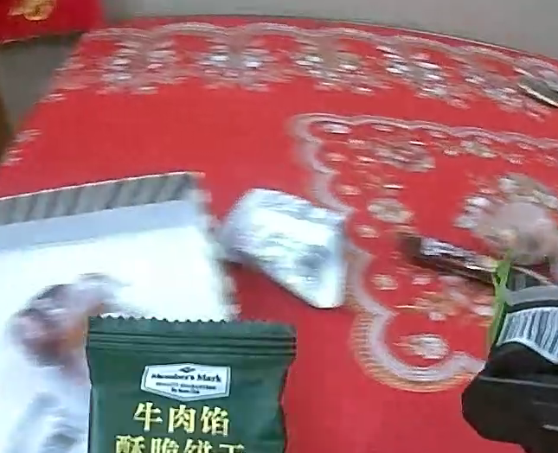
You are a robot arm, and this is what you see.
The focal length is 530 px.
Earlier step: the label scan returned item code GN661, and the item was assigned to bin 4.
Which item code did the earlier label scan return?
Item code GN661.
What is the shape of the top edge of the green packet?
The top edge of the green packet is straight overall with a serrated, zigzag outline.
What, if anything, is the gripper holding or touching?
It cannot be determined with certainty, as no gripper fingers are clearly seen closing on any object.
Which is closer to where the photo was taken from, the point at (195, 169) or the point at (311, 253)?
The point at (311, 253).
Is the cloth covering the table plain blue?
No, the cloth is red with a pale decorative pattern.
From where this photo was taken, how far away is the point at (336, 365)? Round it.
10 in.
